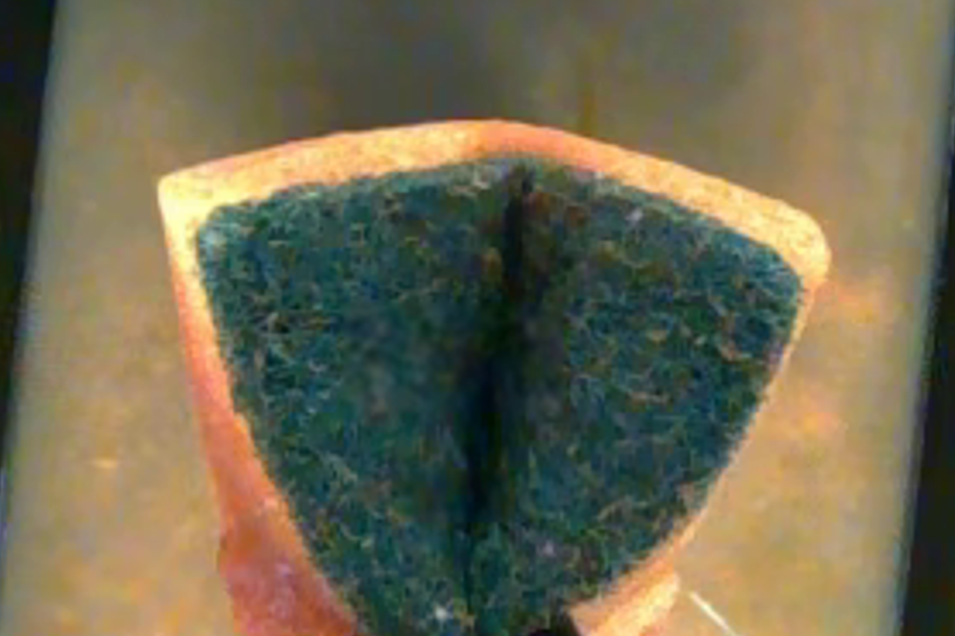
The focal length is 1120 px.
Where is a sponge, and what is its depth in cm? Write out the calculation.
Position in the image: (496, 307)
Endpoints: (178, 303), (666, 564)
Apparent size = sqrt((666 - 178)^2 + (564 - 303)^2) = 553 px
Physical size ≈ 4.2 cm
Depth = focal length * physical size / apparent size = 1120 * 4.2 / 553 = 8.5 cm
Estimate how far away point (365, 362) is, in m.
0.082
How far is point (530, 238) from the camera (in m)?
0.086
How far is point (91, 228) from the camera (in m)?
0.209
